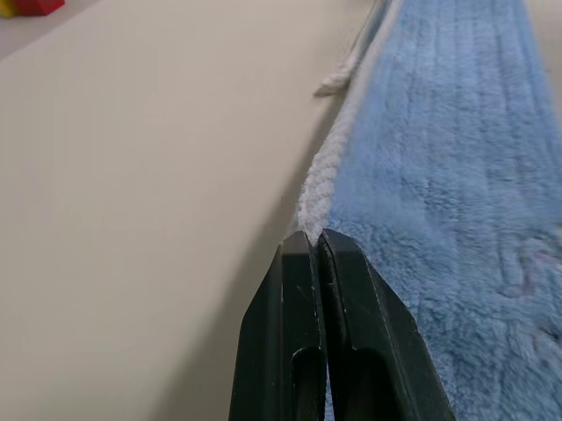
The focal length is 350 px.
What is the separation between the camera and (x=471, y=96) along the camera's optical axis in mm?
164

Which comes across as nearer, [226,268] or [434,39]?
[226,268]

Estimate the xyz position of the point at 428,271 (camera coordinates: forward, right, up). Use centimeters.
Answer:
(10.1, 4.3, -1.7)

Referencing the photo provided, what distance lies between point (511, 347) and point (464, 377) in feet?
0.047

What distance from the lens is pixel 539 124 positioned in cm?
14.5

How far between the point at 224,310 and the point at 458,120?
128 millimetres

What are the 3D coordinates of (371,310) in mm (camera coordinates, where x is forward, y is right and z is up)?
(63, 17, -18)

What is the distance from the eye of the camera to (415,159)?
134 mm

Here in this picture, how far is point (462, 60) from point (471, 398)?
0.176 m

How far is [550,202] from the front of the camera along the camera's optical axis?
0.382ft

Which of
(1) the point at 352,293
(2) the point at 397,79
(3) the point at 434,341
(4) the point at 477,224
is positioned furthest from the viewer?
(2) the point at 397,79

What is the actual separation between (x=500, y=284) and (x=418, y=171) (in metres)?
0.050

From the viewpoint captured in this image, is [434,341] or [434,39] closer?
[434,341]

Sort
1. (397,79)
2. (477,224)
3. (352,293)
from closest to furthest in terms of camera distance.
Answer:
1. (352,293)
2. (477,224)
3. (397,79)

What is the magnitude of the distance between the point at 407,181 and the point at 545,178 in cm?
5.1

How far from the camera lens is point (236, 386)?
5.5cm

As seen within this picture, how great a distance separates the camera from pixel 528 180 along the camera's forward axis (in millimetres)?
125

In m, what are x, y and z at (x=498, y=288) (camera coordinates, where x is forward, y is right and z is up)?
(0.096, 0.061, -0.021)

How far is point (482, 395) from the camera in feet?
0.260

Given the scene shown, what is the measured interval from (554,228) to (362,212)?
0.061m

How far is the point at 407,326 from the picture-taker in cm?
6.3

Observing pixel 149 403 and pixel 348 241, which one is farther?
pixel 149 403

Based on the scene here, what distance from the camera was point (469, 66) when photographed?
0.183m
